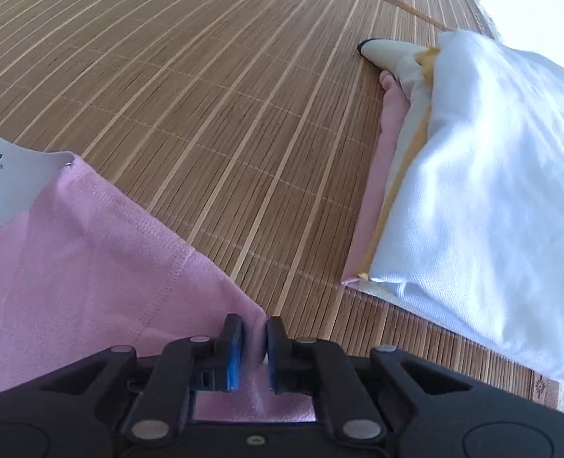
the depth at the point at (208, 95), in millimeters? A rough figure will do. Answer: 236 mm.
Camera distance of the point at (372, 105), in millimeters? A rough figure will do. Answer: 275 mm.
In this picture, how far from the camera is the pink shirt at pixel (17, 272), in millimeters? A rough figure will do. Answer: 140 mm.
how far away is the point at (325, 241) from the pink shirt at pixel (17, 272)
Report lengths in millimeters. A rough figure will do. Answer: 163 mm.
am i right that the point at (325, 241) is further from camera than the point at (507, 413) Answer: Yep.
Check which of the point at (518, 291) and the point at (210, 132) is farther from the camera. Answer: The point at (210, 132).
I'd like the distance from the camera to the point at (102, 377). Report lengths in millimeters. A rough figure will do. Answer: 69 mm.
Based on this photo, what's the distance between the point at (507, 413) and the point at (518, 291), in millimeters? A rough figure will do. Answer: 113 mm.
